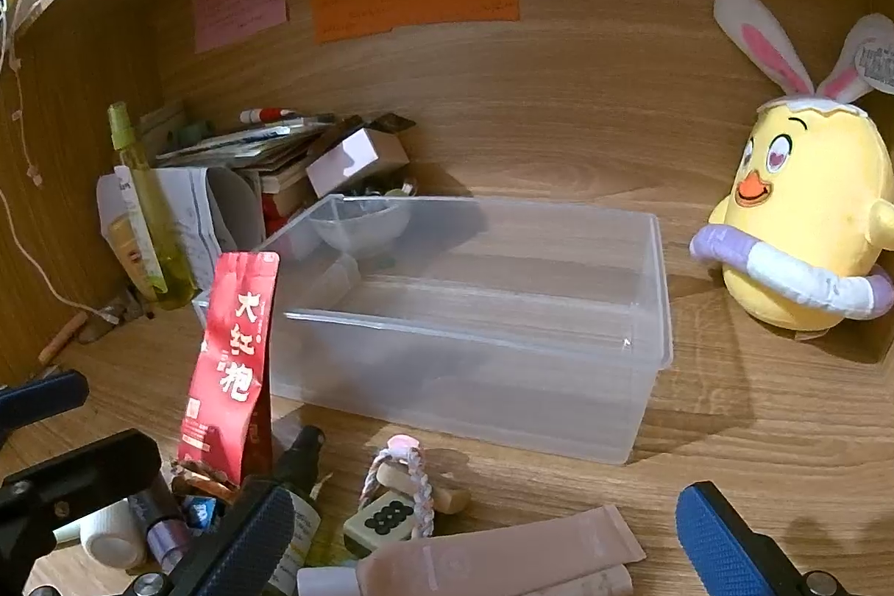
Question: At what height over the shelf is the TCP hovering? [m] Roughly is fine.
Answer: Approx. 0.08 meters

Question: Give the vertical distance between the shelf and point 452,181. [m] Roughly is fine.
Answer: Approx. 0.05 meters

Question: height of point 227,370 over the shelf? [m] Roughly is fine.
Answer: Approx. 0.05 meters

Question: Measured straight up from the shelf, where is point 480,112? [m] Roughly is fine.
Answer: Approx. 0.12 meters

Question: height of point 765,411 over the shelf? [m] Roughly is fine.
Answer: Approx. 0.00 meters

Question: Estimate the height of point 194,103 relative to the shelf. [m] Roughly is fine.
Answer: Approx. 0.19 meters

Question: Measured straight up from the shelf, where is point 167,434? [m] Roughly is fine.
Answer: Approx. 0.00 meters

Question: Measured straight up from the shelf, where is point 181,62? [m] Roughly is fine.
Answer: Approx. 0.25 meters

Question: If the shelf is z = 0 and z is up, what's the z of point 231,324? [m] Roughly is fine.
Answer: Approx. 0.07 meters

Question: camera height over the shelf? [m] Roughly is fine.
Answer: Approx. 0.19 meters

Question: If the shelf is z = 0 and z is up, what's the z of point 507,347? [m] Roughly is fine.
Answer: Approx. 0.07 meters

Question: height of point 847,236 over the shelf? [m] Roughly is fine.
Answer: Approx. 0.10 meters

